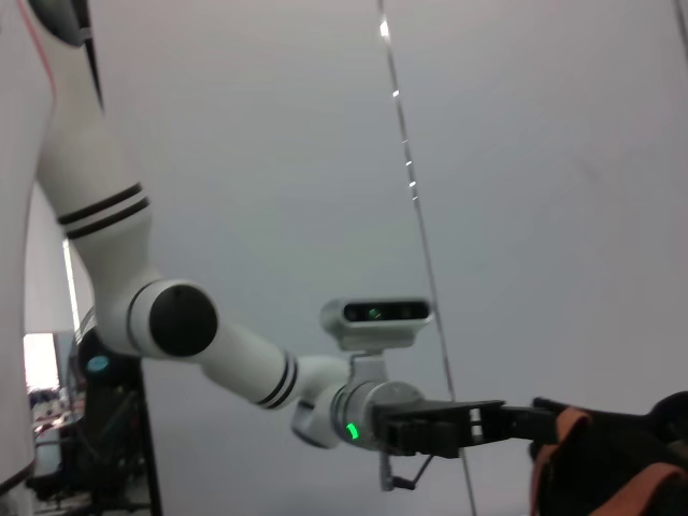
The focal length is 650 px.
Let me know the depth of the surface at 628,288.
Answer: about 85.6 centimetres
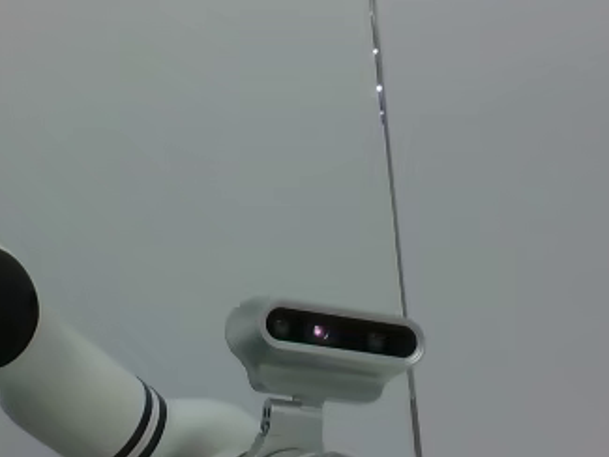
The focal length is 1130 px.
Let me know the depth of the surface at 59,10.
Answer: about 86.0 centimetres
